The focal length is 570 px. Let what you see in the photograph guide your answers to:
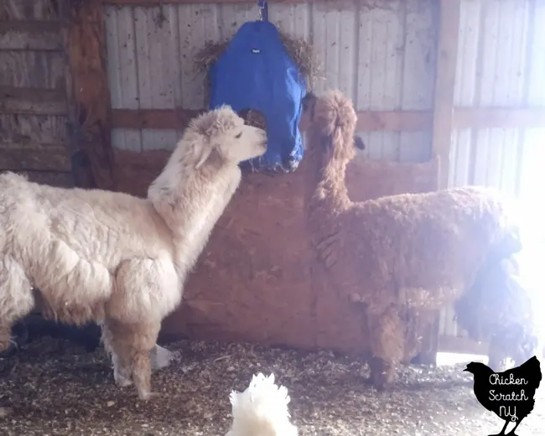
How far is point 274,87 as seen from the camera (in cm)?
297

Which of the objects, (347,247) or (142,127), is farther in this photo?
(142,127)

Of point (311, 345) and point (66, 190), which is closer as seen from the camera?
point (66, 190)

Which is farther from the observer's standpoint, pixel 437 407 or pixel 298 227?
pixel 298 227

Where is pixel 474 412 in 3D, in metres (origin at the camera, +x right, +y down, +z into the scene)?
(0.95, 0.92, 2.69)

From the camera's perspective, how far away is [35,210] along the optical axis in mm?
2744

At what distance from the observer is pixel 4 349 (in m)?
2.82

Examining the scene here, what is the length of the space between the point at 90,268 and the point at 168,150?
3.39 feet

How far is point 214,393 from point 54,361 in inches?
45.1

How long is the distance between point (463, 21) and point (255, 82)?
1.14m

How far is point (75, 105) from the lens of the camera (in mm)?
3484

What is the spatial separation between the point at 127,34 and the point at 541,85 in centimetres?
231

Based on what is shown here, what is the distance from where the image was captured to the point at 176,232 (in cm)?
302

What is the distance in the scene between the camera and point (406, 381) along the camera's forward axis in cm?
313

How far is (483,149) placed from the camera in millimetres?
3078

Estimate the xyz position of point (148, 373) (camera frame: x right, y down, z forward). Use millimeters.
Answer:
(-669, 841, 3088)

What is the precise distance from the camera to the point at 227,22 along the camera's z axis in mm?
3256

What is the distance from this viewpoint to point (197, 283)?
3.65m

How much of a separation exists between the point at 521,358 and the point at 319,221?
1.18m

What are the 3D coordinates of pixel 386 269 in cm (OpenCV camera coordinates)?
(58, 26, 289)

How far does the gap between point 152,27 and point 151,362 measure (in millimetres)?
1964
